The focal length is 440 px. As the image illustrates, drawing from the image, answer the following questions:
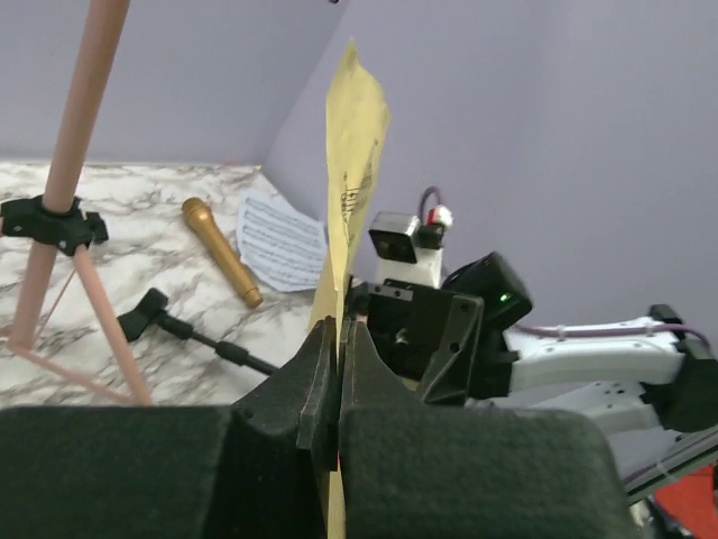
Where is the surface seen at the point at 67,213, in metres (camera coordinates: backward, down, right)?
(-0.342, -0.048, -0.232)

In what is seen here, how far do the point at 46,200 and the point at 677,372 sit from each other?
61.1 cm

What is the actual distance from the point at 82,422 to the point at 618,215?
2.776 ft

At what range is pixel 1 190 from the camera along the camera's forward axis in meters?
0.613

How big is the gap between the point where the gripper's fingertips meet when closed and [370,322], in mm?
254

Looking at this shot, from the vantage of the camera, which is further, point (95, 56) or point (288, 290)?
point (288, 290)

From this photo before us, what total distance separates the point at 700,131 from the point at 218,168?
0.898 metres

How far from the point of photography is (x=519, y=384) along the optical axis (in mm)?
480

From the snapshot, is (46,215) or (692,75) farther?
(692,75)

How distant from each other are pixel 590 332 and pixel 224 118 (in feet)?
2.608

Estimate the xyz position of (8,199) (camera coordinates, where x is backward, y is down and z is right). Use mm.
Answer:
(-608, -106, -496)

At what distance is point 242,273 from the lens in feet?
2.414

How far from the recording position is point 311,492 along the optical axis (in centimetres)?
6.2

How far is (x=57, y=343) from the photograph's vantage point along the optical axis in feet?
1.662

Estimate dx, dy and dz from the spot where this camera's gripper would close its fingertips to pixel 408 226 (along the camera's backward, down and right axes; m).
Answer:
(-0.226, -0.060, 0.046)

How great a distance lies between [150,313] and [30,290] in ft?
0.630

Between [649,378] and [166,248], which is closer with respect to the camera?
[649,378]

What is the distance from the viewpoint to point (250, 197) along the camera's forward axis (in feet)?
3.194

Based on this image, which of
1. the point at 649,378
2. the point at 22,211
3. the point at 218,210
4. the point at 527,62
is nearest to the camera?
the point at 22,211

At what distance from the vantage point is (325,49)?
3.181ft

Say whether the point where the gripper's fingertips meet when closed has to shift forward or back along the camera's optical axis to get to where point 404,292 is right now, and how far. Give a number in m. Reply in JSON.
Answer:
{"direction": "forward", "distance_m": 0.232}

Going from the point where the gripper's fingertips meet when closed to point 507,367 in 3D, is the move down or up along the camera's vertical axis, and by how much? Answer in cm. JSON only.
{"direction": "down", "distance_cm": 7.9}

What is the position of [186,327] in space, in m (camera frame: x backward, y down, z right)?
(-0.585, 0.070, -0.235)

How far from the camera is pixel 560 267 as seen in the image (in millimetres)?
804

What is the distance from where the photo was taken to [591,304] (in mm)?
790

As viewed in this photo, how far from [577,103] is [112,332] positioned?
2.502ft

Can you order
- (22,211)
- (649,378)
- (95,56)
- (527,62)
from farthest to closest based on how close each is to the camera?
1. (527,62)
2. (649,378)
3. (22,211)
4. (95,56)
